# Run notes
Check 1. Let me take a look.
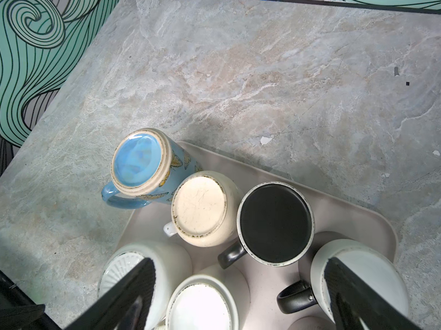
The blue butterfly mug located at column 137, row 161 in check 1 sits 24 centimetres from the camera.
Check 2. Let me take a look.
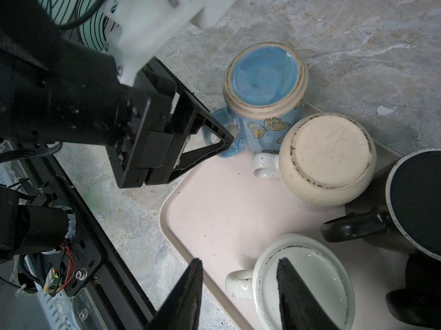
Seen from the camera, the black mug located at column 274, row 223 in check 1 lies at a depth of 19 centimetres.
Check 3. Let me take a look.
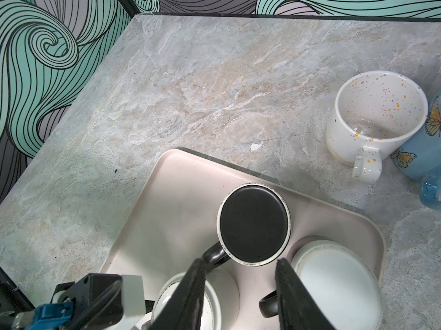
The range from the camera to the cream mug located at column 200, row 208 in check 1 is 22 centimetres.
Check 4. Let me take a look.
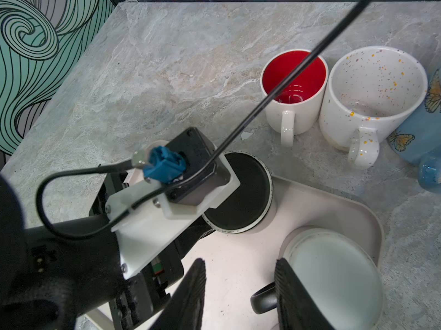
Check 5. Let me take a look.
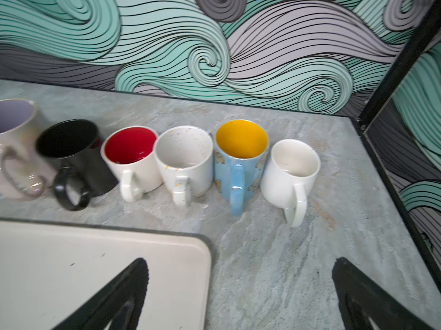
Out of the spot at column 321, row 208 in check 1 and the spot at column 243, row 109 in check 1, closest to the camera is the spot at column 321, row 208 in check 1.
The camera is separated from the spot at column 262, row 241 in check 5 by 30 centimetres.
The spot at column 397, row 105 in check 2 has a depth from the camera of 23 centimetres.
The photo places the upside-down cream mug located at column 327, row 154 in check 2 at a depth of 16 centimetres.
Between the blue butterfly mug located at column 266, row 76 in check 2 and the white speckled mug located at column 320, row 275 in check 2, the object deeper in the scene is the blue butterfly mug.
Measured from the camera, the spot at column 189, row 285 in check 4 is 7 centimetres away.
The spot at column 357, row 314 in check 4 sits 12 centimetres from the camera.
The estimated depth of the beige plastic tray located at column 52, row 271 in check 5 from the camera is 28 centimetres.
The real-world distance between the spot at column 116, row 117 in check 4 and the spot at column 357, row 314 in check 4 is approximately 49 centimetres.
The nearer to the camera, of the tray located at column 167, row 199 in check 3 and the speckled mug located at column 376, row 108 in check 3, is the speckled mug.
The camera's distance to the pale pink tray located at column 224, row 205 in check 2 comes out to 27 centimetres.
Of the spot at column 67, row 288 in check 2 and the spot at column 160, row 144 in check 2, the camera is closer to the spot at column 160, row 144 in check 2.
